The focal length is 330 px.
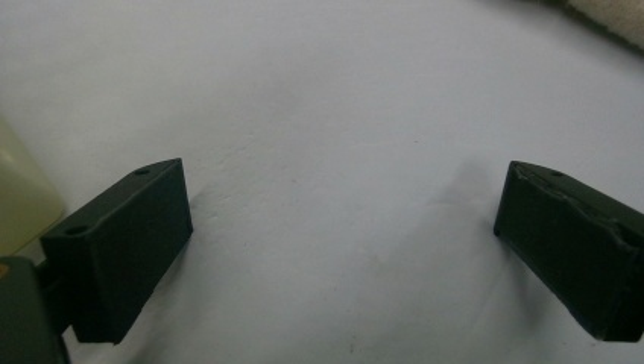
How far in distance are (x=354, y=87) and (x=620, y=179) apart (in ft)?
0.308

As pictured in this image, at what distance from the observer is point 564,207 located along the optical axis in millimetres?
64

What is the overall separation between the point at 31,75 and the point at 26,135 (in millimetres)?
27

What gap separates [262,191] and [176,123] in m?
0.040

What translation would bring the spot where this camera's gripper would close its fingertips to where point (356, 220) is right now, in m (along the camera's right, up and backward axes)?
(0.000, -0.010, 0.012)

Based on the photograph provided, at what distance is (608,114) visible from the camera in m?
0.120

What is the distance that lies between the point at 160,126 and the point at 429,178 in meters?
0.091

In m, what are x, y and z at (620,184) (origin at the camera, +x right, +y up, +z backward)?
(0.098, -0.001, -0.107)

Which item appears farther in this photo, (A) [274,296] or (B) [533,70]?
(B) [533,70]

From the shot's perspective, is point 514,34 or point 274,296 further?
point 514,34

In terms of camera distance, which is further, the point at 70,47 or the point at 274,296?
the point at 70,47

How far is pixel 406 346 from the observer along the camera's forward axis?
85 millimetres

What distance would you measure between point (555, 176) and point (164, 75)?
0.125 m

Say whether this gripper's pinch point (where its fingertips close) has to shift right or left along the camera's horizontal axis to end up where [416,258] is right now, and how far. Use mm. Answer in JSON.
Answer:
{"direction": "right", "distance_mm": 17}

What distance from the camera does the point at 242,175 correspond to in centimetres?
10.4

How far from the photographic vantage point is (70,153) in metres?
0.106

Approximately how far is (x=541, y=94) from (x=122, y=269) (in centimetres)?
14.3

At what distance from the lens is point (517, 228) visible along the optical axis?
0.080 meters

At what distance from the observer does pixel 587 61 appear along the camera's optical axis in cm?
13.0

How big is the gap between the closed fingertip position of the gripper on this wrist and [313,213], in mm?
19

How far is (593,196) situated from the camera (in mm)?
65

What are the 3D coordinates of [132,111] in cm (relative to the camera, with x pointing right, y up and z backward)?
(-6.5, 2.5, -11.3)

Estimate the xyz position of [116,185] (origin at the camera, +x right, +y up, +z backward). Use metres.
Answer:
(-0.045, -0.001, -0.071)

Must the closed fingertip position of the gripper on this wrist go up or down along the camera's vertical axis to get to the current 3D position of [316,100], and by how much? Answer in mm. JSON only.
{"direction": "up", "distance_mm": 31}

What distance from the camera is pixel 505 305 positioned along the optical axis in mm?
90
